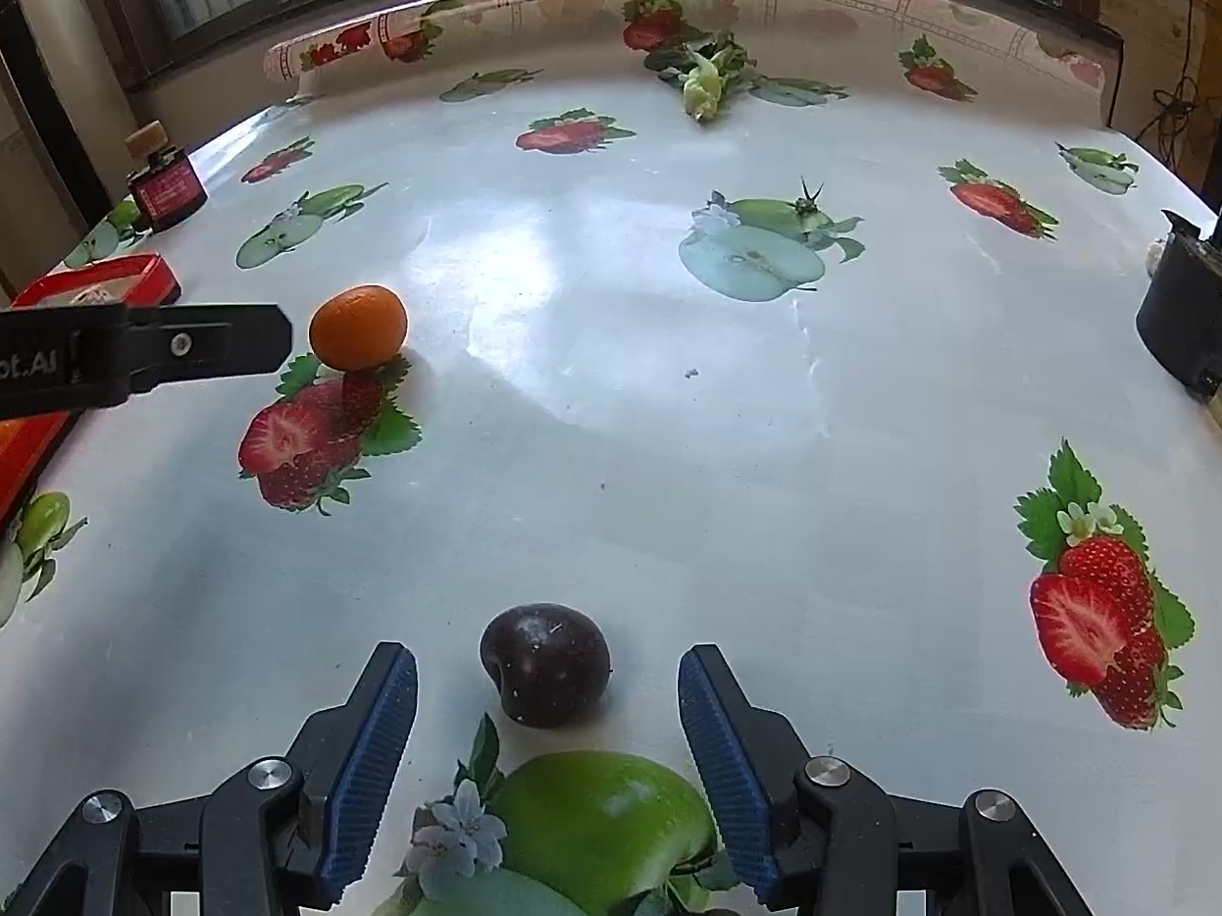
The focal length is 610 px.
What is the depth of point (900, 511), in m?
0.15
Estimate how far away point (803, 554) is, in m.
0.14
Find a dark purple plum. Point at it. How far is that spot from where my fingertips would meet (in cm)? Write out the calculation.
Where the fingertips would meet: pixel (549, 667), depth ≈ 12.9 cm
Dark purple plum: pixel (546, 662), depth ≈ 11.9 cm
Ahead = object depth − fingertip depth = 11.9 − 12.9 = -1.0 cm
Right of the fingertips ≈ -0.1 cm
Down from the fingertips ≈ -0.4 cm
Distance = √(ahead² + right² + down²) = √((-1.0)² + (-0.1)² + (-0.4)²) = 1.1 cm
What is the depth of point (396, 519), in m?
0.17
